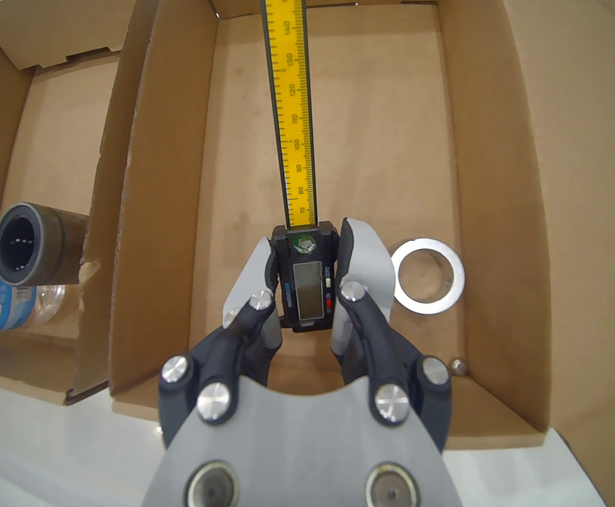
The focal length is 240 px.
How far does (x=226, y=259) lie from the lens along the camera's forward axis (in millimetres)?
181

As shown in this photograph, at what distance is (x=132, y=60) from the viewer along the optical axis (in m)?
0.139

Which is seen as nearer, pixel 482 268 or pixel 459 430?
pixel 459 430

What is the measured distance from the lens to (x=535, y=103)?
0.105m

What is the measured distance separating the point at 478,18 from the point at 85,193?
335 millimetres

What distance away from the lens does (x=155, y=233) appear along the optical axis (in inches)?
5.74

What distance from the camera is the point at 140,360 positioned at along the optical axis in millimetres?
136

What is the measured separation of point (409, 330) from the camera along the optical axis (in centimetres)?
16.4

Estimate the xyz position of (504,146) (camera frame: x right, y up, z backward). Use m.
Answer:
(0.110, 0.059, -0.123)

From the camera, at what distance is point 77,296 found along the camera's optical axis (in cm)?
19.3

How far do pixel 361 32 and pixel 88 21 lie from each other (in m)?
0.245

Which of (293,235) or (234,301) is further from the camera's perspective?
(293,235)

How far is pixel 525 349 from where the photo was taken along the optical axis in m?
0.110

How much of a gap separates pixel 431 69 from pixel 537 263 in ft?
0.554

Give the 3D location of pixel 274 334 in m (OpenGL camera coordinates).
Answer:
(-0.013, -0.031, -0.091)

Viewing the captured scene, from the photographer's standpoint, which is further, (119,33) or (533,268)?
(119,33)

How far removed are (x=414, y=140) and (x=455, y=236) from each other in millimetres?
79
